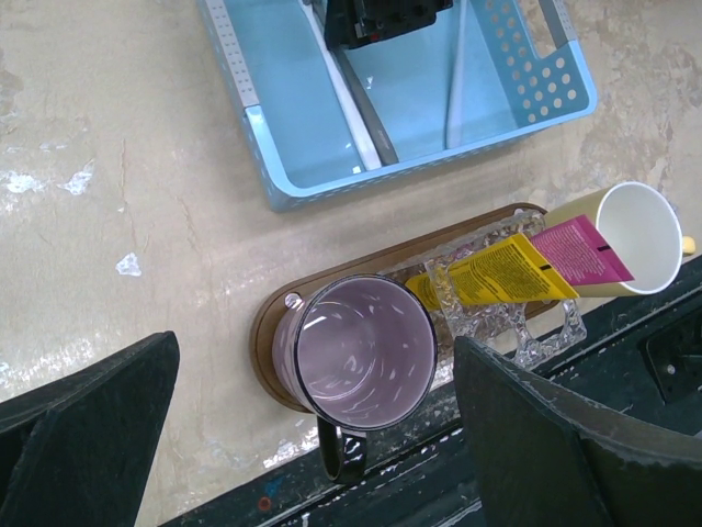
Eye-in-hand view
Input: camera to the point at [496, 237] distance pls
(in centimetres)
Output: 32.0 centimetres.
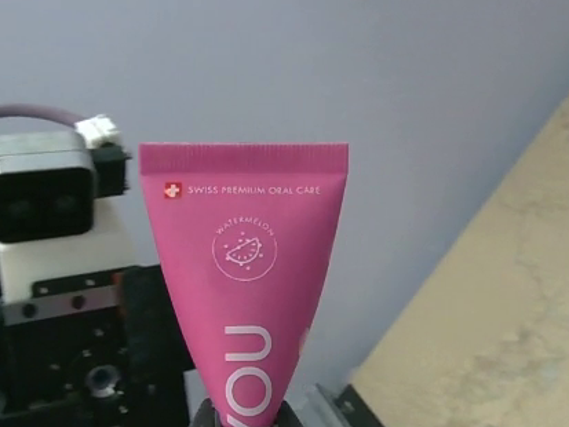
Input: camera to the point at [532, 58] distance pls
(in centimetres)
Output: 76.0 centimetres.
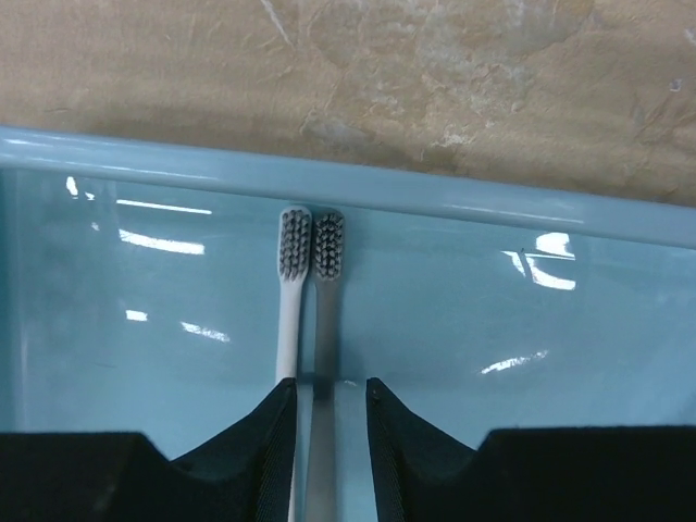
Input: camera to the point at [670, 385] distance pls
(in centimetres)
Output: 16.4 centimetres.
